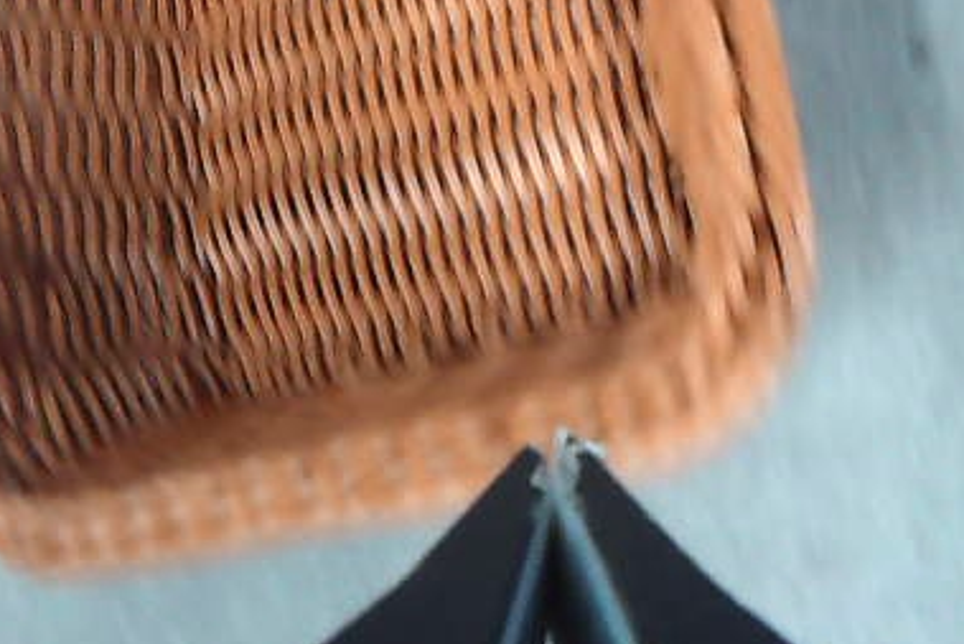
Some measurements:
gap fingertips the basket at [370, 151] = 165 mm.
